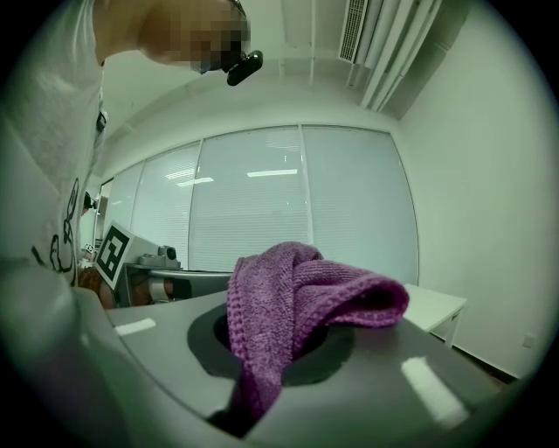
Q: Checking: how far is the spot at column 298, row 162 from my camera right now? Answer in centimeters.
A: 114.8 centimeters.
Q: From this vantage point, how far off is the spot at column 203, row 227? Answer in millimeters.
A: 1138 millimeters.
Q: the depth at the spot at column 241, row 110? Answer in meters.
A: 1.312 meters.
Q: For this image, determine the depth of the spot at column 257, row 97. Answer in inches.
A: 52.5 inches.
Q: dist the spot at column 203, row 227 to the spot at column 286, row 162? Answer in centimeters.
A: 97.8 centimeters.
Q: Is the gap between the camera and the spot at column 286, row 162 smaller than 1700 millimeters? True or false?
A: True.
